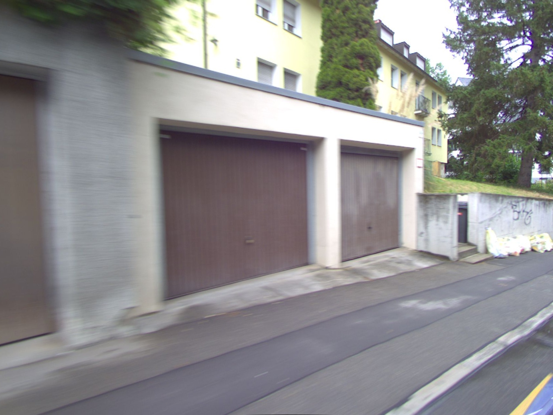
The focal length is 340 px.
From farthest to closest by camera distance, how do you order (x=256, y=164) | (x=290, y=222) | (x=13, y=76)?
(x=290, y=222) > (x=256, y=164) > (x=13, y=76)

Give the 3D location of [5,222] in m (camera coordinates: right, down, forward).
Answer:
(-2.35, 0.12, 3.08)

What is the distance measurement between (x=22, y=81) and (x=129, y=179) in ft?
4.13

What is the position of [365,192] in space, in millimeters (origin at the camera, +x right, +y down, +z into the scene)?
(1895, -315, 7229)

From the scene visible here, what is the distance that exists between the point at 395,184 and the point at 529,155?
676 inches

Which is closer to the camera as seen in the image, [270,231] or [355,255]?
[270,231]

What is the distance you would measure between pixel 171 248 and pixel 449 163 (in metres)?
36.1

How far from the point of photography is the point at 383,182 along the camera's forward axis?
25.2ft

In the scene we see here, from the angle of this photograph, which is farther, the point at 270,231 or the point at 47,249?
the point at 270,231

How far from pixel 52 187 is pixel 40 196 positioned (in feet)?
0.46

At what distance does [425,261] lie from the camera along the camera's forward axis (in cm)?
727

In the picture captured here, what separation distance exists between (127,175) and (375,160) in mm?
5481

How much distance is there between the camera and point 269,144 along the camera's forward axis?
5.47m

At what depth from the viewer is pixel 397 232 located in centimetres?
811

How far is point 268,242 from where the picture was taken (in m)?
5.54

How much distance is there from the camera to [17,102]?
312 cm

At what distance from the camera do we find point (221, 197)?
4980 mm

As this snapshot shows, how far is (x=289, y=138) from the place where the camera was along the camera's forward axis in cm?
581

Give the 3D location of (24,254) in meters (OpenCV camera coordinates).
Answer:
(-2.23, 0.40, 3.15)

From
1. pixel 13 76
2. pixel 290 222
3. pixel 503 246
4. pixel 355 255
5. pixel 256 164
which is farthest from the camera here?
pixel 503 246

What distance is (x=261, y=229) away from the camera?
17.9ft

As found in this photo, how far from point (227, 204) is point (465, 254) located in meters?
6.09

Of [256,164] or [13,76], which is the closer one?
[13,76]
